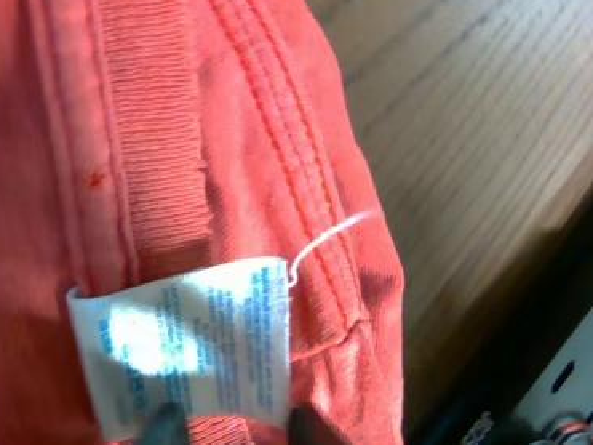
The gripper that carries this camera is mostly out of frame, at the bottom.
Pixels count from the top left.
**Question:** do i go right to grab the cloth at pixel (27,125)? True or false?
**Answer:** False.

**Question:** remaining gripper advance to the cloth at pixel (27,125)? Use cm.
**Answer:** Estimated 0.7cm.

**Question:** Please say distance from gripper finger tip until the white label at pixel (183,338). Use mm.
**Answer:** About 22mm from the white label at pixel (183,338).

